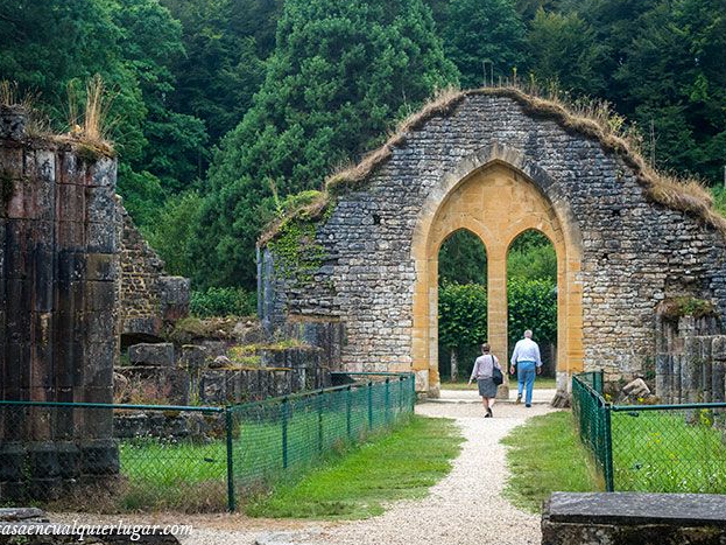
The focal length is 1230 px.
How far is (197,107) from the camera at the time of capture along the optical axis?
50601 millimetres

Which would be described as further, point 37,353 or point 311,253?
point 311,253

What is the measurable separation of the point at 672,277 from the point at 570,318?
2213 millimetres

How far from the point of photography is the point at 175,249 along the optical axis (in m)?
44.1

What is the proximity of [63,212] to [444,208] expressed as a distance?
50.8 feet

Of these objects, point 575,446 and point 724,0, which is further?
point 724,0

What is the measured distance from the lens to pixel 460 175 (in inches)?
1015

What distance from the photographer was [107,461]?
11327 mm

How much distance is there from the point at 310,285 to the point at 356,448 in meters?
10.8

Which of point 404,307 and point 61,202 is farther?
point 404,307

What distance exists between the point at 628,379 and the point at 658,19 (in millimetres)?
28674

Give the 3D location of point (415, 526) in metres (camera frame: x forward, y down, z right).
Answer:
(9.81, 2.02, 0.42)

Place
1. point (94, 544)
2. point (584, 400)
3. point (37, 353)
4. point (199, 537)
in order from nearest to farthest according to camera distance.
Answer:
point (94, 544) → point (199, 537) → point (37, 353) → point (584, 400)

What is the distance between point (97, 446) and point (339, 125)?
3153cm

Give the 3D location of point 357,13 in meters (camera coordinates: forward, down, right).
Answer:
(44.81, -9.40, -0.21)

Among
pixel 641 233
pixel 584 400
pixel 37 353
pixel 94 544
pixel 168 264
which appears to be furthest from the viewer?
pixel 168 264

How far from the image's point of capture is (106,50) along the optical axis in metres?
37.5

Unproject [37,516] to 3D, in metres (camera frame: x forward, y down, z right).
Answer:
(7.17, 1.43, -1.91)

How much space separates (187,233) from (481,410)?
22.9 m

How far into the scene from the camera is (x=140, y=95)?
42945mm

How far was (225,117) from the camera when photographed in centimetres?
5044

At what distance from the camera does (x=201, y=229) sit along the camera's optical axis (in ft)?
140

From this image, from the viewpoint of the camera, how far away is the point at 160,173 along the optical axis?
48312 mm
